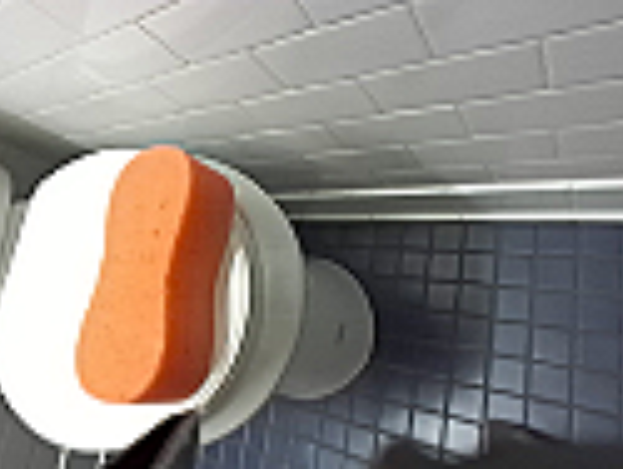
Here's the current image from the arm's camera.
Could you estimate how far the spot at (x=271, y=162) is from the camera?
Around 69.8 centimetres.

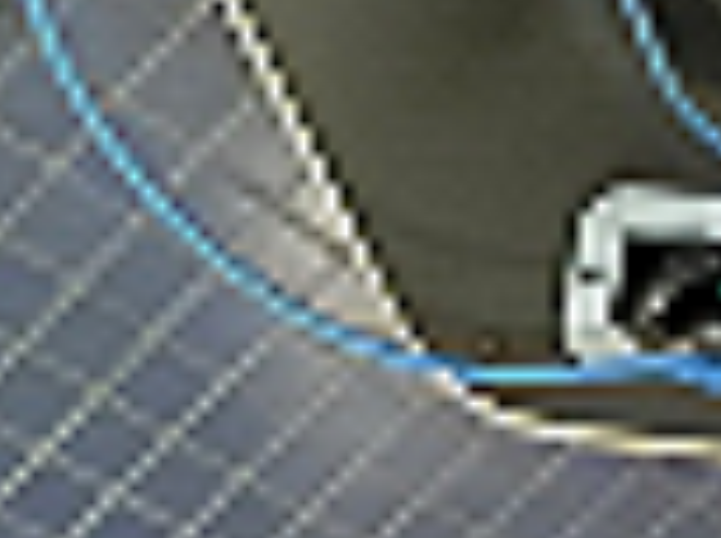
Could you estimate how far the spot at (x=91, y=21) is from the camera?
Around 65.7 centimetres.

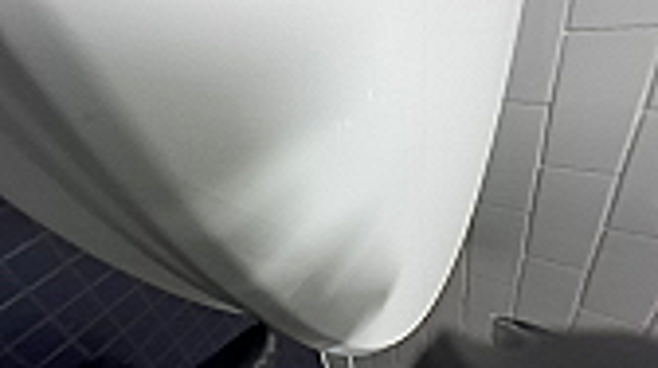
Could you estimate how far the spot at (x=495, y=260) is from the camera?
Around 55.7 centimetres.

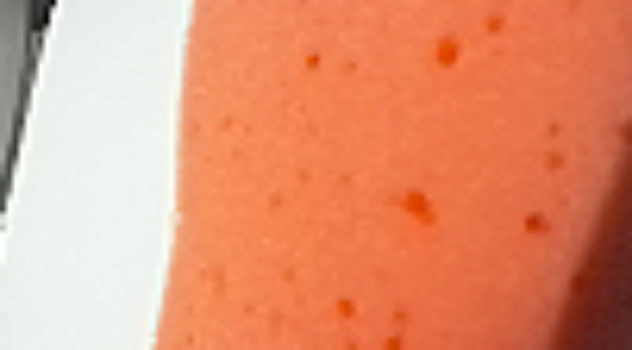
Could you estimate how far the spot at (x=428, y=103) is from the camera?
Around 8.2 centimetres.

